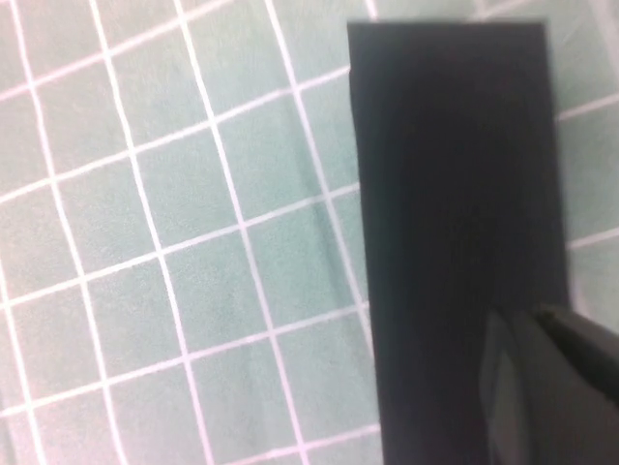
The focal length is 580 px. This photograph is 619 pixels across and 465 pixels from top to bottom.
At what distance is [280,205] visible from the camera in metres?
0.244

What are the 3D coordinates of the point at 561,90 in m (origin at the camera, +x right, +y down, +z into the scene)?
(0.095, -0.058, 0.221)

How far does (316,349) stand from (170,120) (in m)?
0.117

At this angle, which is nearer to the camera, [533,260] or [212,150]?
[533,260]

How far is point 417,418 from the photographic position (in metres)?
0.195

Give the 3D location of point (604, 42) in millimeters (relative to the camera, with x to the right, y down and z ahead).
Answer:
(110, -75, 218)

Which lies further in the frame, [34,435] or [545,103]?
[34,435]

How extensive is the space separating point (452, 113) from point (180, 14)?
0.136 m

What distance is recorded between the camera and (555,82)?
221 mm

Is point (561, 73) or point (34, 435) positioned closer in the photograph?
point (561, 73)

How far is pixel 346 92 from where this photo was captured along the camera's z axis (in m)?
0.240

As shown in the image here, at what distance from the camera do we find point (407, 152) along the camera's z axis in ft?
0.641

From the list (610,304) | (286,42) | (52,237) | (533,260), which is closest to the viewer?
(533,260)

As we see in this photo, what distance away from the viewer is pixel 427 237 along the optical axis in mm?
196

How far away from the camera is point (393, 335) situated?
0.199 meters

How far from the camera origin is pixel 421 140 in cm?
19.3

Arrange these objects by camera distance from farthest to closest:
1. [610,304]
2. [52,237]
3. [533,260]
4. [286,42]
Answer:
[52,237]
[286,42]
[610,304]
[533,260]

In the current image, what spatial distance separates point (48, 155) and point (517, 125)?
7.98 inches

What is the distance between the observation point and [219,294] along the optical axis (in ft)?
0.819

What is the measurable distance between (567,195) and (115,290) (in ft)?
0.622

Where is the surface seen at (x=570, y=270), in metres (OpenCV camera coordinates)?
(0.097, 0.009, 0.218)

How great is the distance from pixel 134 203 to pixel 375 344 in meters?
0.126

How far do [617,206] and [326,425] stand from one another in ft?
0.452
